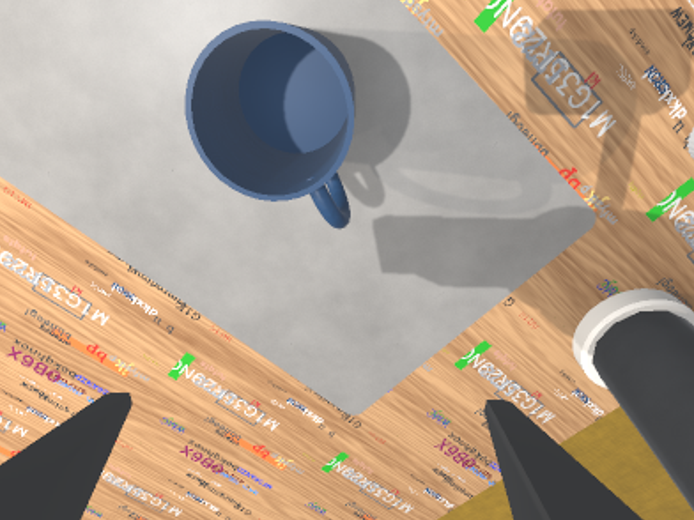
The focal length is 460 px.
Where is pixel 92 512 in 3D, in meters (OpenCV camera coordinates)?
(-0.295, 0.292, 0.498)

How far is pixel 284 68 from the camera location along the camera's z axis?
300 mm

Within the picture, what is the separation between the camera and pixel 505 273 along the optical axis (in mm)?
362

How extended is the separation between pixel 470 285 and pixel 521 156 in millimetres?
103

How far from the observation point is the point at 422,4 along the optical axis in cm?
28.9

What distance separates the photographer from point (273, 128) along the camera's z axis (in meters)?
0.315

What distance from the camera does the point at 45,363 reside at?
1.338ft

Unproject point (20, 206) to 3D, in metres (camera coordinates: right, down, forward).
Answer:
(-0.250, -0.040, 0.345)

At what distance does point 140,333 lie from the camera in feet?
1.286

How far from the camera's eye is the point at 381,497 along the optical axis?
1.565 ft

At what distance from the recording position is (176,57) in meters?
0.302

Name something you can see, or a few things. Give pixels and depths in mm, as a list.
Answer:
- mug (275, 114): 311 mm
